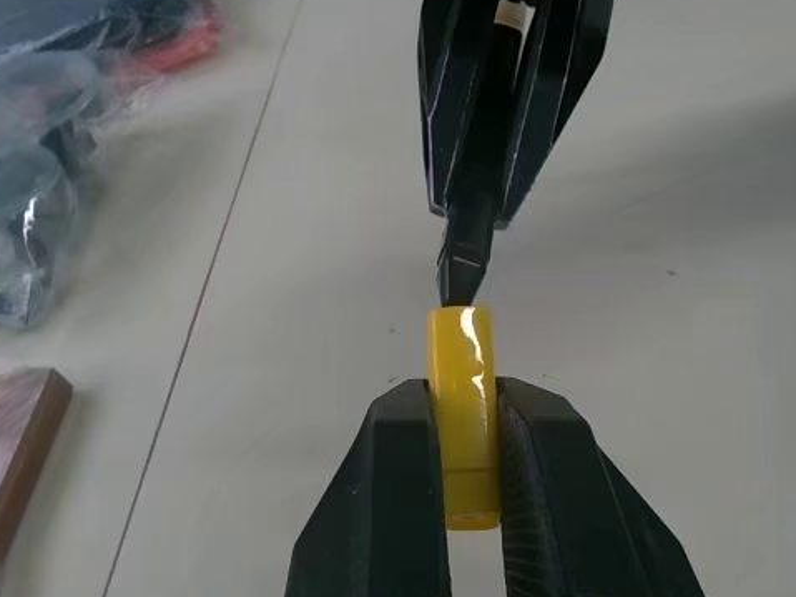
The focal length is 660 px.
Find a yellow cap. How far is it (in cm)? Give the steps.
Position in the image: (457, 330)
Edges: (457, 309), (472, 529)
Size in pixels = √((472 - 457)² + (529 - 309)²) = 221 px
True size ≈ 3.3 cm
Distance from the camera = focal length × true size / size in pixels = 660 × 3.3 / 221 = 9.9 cm
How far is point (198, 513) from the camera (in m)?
0.248
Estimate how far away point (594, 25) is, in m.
0.126
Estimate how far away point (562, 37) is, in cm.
12.5
